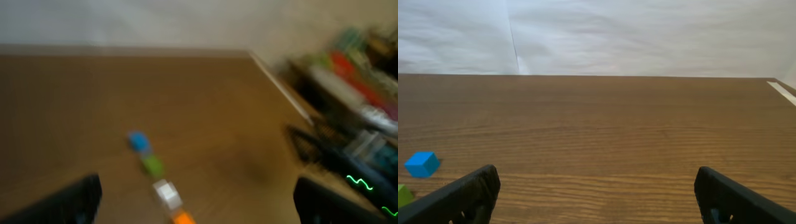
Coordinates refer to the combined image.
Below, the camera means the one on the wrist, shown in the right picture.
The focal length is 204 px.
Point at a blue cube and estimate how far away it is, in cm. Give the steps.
Pixel: (422, 164)
Opposite edges: (414, 154), (432, 175)
Span in pixels = √((432 - 414)² + (175 - 154)²) = 28 px
True span ≈ 4.1 cm
Depth = focal length · true span / span in pixels = 204 · 4.1 / 28 = 29.9 cm
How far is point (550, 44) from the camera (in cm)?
58.3
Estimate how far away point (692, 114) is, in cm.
46.1
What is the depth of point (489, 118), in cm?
43.7
